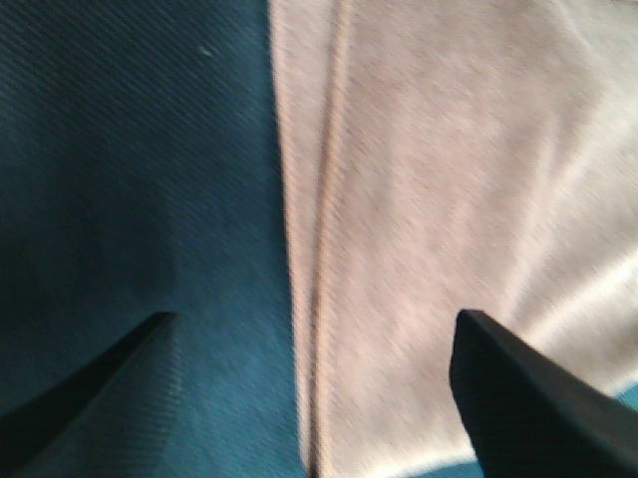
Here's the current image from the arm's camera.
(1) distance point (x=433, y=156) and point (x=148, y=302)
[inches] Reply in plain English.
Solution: The 3D distance between point (x=433, y=156) and point (x=148, y=302) comes to 4in.
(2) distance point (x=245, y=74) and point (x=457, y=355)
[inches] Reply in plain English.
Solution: The 3D distance between point (x=245, y=74) and point (x=457, y=355) comes to 4in.
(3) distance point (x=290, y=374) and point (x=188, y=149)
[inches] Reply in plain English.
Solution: The 3D distance between point (x=290, y=374) and point (x=188, y=149) comes to 3in.
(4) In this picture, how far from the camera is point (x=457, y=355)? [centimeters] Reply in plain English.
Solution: The distance from the camera to point (x=457, y=355) is 12cm.
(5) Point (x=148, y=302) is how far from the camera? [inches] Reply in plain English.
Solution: From where the picture was taken, point (x=148, y=302) is about 5in away.
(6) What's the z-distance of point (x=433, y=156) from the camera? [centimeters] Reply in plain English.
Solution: In camera coordinates, point (x=433, y=156) has a depth of 17cm.
